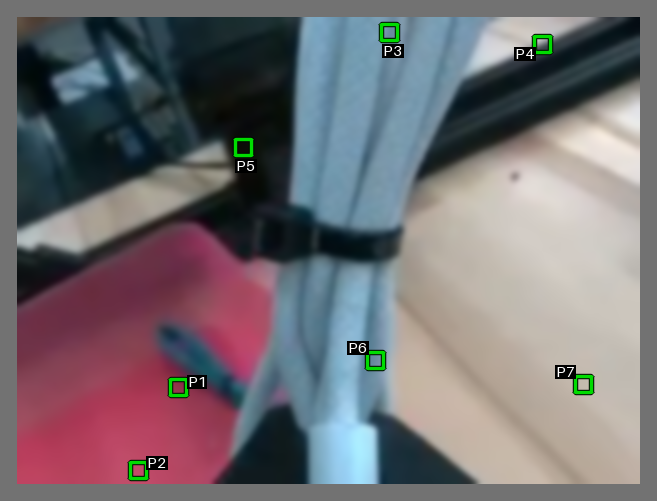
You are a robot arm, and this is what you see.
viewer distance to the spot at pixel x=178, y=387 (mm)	433
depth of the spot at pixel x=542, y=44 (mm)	634
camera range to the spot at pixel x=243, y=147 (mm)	509
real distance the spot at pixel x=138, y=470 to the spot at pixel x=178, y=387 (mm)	59
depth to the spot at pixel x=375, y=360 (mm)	95
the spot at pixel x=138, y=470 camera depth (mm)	388
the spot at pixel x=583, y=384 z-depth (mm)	373
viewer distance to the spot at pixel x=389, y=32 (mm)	91
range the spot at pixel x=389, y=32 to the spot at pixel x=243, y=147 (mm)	424
